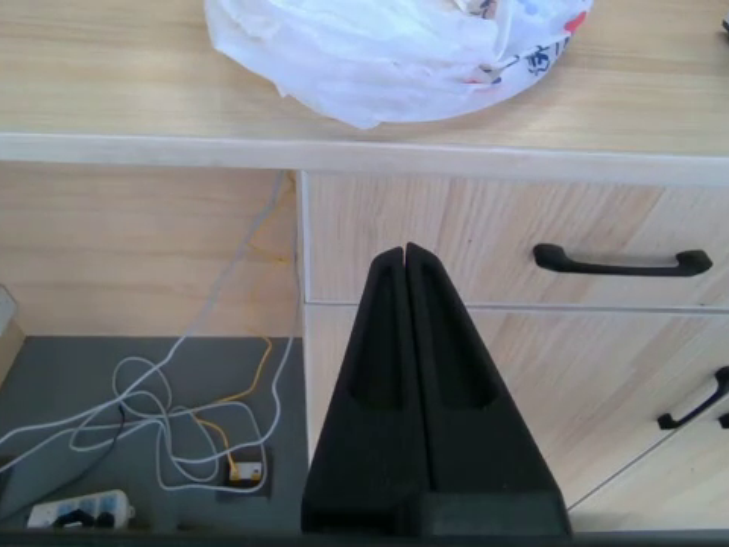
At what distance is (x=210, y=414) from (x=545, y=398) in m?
0.829

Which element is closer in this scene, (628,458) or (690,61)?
(690,61)

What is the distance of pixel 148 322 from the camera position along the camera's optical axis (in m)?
1.189

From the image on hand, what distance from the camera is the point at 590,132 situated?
11.50 inches

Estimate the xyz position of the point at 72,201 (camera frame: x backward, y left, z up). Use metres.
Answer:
(-0.908, 0.521, 0.129)

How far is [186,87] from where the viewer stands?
0.931 ft

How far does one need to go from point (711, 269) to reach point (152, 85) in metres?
0.393

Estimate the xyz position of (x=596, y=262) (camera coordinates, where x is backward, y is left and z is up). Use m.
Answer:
(-0.352, -0.163, 0.008)

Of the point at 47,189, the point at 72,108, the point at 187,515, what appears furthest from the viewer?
the point at 187,515

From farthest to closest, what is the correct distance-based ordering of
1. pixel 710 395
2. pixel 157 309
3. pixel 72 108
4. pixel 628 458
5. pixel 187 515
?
1. pixel 157 309
2. pixel 187 515
3. pixel 628 458
4. pixel 710 395
5. pixel 72 108

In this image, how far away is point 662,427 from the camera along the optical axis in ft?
1.804

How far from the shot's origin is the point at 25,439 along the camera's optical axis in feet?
3.494

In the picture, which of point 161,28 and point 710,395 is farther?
point 710,395

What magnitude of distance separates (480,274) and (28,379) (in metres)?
1.174

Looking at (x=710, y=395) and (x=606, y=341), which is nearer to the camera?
(x=606, y=341)

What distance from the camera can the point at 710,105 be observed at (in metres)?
0.316

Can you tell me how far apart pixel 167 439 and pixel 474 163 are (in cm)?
102.4

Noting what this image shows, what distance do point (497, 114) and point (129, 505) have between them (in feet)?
3.437

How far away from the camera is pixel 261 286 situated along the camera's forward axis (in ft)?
3.605

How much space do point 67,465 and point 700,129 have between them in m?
1.198

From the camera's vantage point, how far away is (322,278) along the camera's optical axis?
36.1 cm

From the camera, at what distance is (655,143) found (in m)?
0.288

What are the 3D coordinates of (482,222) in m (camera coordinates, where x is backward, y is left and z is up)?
(-0.323, -0.076, 0.032)
